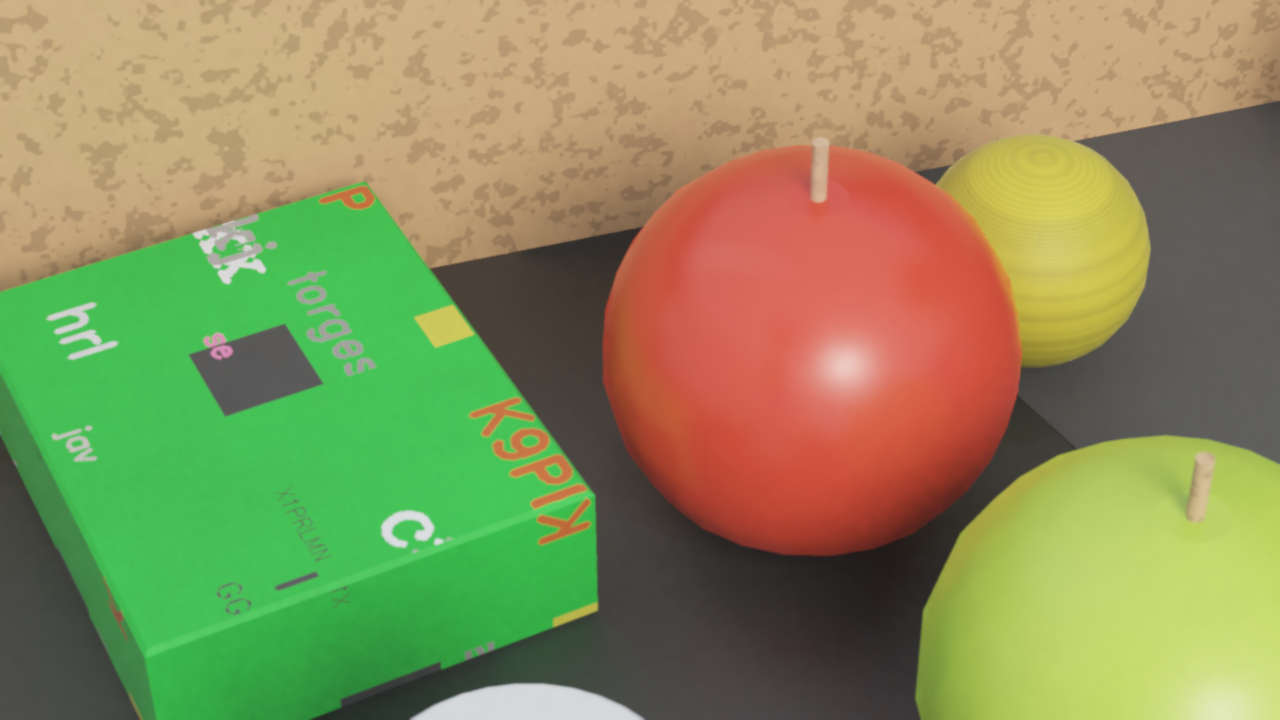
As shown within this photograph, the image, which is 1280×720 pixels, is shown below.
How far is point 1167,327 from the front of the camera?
463 mm

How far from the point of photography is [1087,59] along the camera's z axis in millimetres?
493

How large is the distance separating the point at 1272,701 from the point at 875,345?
84mm

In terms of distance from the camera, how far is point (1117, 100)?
0.502m

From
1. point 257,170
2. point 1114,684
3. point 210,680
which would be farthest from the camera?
point 257,170

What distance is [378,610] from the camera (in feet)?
1.271

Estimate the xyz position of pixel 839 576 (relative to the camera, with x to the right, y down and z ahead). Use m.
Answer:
(0.032, 0.035, 0.418)

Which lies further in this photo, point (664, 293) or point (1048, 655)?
point (664, 293)

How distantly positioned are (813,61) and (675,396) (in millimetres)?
106

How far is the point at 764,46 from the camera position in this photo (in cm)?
46.8

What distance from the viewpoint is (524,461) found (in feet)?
1.311

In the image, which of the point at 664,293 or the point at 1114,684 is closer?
the point at 1114,684

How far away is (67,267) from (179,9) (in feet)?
0.178

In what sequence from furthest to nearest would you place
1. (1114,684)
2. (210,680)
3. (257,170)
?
(257,170), (210,680), (1114,684)

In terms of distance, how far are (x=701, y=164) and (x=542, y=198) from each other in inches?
1.20

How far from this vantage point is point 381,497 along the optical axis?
1.292 ft

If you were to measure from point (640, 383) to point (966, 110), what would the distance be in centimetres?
12.5

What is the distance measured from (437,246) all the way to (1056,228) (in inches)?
4.52

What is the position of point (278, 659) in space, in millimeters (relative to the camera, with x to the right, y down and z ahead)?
(-53, 44, 384)

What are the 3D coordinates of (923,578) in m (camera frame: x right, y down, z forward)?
(0.045, 0.035, 0.417)

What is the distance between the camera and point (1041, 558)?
1.115ft

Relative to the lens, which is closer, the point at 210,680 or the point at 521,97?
the point at 210,680

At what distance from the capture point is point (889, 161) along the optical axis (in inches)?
16.08
